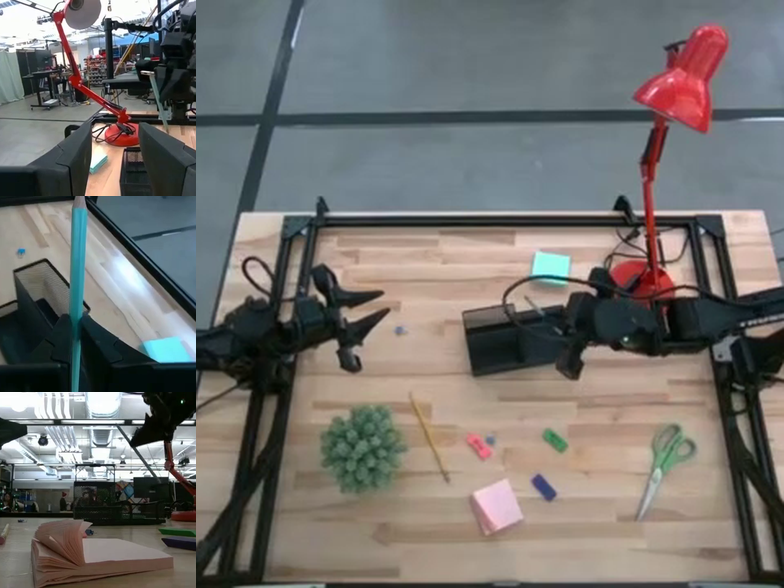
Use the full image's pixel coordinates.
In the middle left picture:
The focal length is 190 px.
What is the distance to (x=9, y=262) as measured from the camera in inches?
14.58

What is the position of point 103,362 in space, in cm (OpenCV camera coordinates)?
(0.2, 2.4, 6.8)

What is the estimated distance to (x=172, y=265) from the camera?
2.004m

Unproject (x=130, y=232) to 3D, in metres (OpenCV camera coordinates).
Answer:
(0.352, -0.675, 2.195)

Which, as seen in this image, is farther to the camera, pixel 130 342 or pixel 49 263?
pixel 130 342

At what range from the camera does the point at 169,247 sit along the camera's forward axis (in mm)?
2201

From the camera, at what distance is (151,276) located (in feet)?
1.492

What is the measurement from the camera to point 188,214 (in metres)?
2.870

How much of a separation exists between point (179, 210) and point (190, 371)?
129.01 inches

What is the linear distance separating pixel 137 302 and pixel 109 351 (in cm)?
33.5

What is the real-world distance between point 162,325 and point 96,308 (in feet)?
0.405

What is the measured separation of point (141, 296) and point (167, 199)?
315.3cm

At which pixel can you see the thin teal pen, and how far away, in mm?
[77, 256], 92 mm

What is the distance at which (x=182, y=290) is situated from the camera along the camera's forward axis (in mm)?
428

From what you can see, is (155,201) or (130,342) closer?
(130,342)

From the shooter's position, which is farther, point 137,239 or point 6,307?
point 137,239

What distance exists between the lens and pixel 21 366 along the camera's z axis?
3.3 cm

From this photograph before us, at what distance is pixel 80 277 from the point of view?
9.5 centimetres
